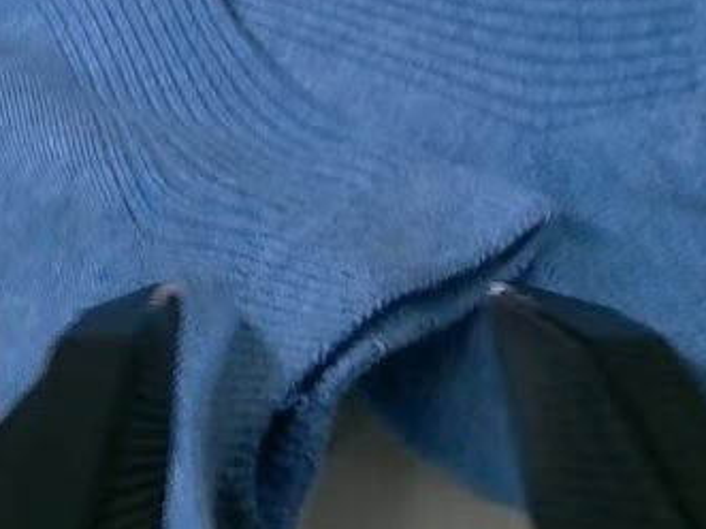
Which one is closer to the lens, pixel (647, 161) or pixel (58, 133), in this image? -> pixel (647, 161)
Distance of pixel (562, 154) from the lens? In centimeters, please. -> 12.3
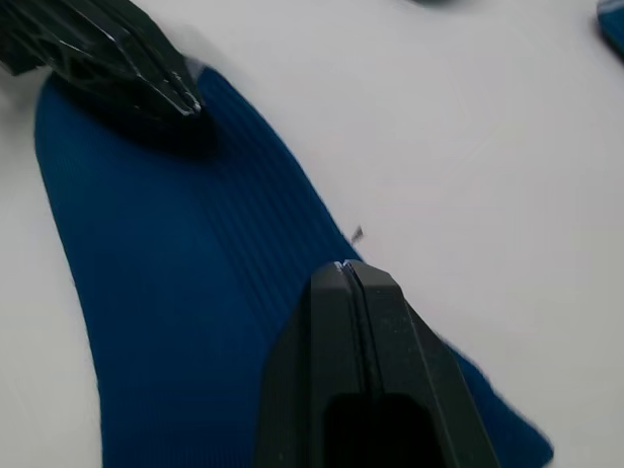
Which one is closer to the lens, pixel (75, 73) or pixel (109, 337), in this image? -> pixel (109, 337)
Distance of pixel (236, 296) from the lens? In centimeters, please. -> 10.9
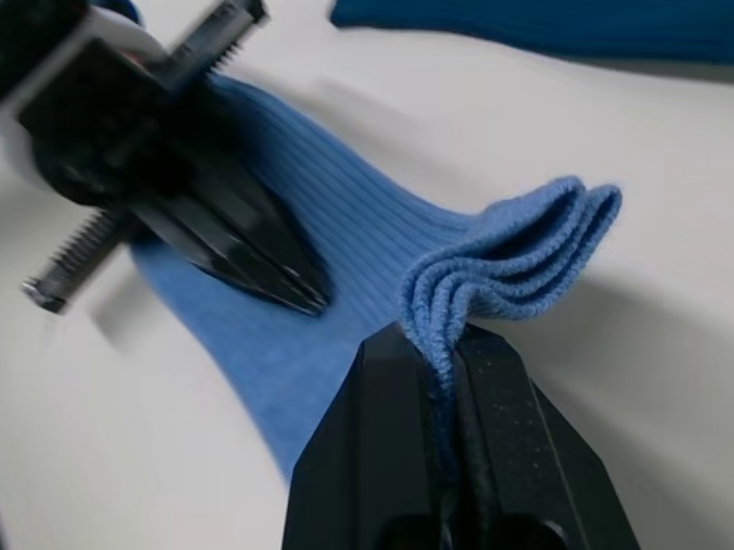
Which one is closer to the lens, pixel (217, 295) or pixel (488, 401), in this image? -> pixel (488, 401)
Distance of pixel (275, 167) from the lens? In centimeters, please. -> 18.7
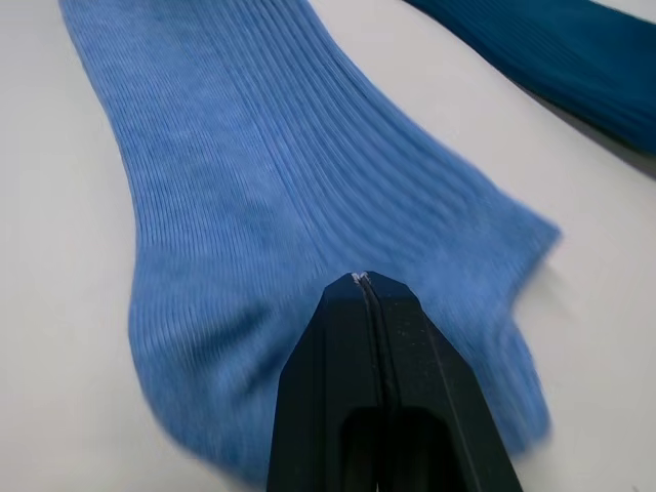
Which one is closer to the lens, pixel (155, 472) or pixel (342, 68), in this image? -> pixel (155, 472)
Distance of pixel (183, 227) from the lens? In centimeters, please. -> 10.4
